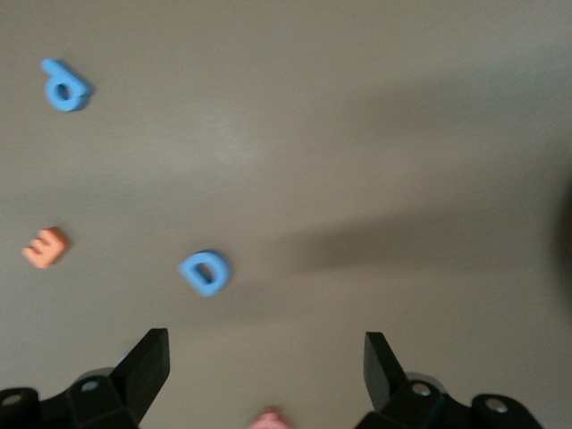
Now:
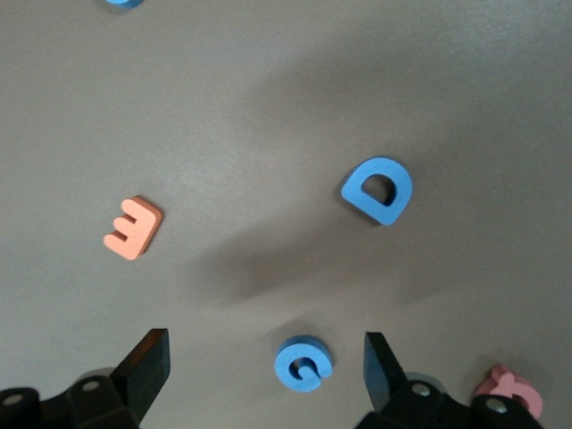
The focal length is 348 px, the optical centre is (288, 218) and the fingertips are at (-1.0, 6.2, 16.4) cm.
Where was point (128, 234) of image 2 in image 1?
[39, 252]
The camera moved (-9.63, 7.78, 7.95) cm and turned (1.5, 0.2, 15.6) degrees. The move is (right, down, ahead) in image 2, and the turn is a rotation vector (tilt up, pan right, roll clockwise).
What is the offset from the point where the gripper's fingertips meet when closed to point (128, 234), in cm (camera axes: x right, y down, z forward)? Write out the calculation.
Same point in image 1: (39, 252)
Lens distortion: small
Corrected for the turn = (39, 252) rotated by (-1.5, -0.2, -15.6) degrees = (56, 328)
Disparity in y = 328 - 234 = 94 px
Pixels from centre = 328 - 218 = 110 px
Depth = (focal length × move down - pixels from centre × move ahead) / disparity = (348 × 7.78 - 110 × 7.95) / 94 = (2707.44 - 874.5) / 94 = 1832.94 / 94 = 19.5 cm
Right of the camera = (x - centre x) × depth / focal length = (128 - 288) × 19.5 / 348 = -9.0 cm
Down from the camera = (y - centre y) × depth / focal length = (234 - 218) × 19.5 / 348 = 0.9 cm
From the fingertips = (right, down, depth) - fingertips = (-9.0, 0.9, 19.5) - (-1.0, 6.2, 16.4) = (-8.0, -5.3, 3.1) cm
Is that point where the fingertips would close? no
